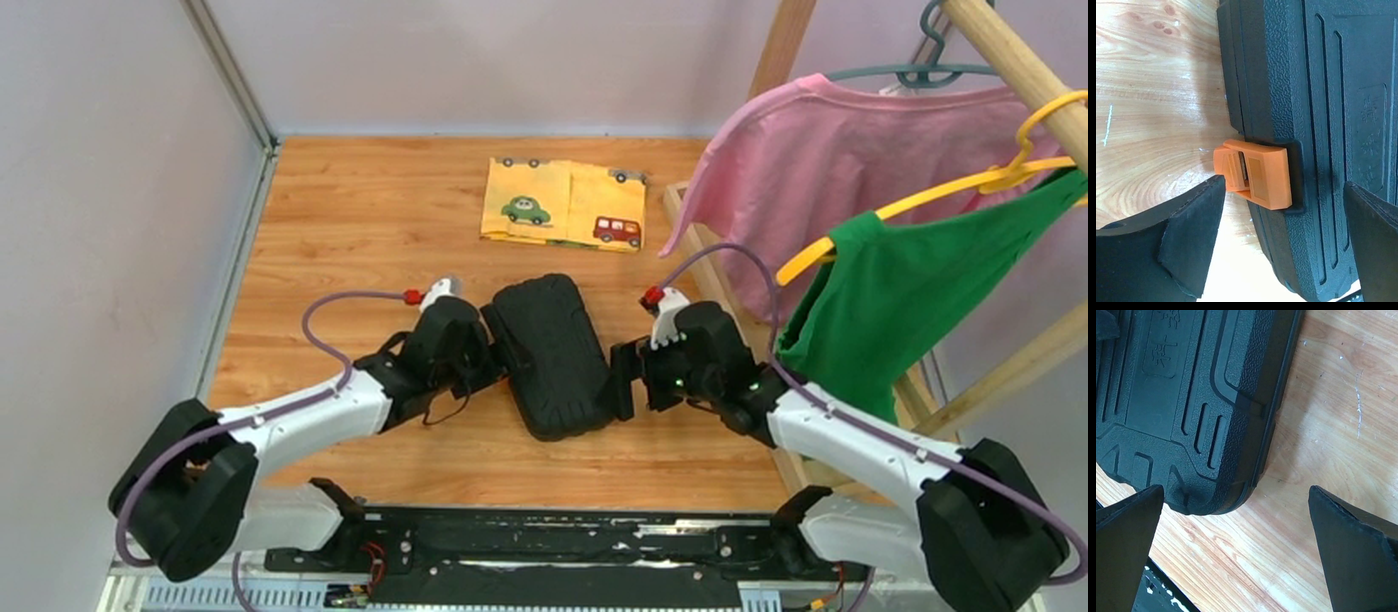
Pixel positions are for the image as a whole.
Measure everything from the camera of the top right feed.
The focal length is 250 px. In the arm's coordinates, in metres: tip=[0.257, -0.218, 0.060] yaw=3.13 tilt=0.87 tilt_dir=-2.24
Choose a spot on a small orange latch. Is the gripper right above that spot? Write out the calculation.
Small orange latch: at (1258, 173)
Going straight down, the gripper lands at: (1282, 183)
Offset right in the picture ≈ -0.017 m
Offset up in the picture ≈ 0.010 m
Picture right, in the arm's axes = (cos(yaw), sin(yaw)) = (cos(3.13), sin(3.13)) = (-1.000, 0.012)
Picture up, in the arm's axes = (-sin(yaw), cos(yaw)) = (-0.012, -1.000)
Move = offset right × picture right + offset up × picture up = -0.017 × (-1.000, 0.012) + 0.010 × (-0.012, -1.000) = (0.017, -0.010) m
Target = tip + move = (0.257, -0.218) + (0.017, -0.010) = (0.274, -0.228) m
Distance to move = √(0.017² + (-0.010)²) = 0.01972 m
Lined up (within 0.02 m)? 0.01972 < 0.02, so yes
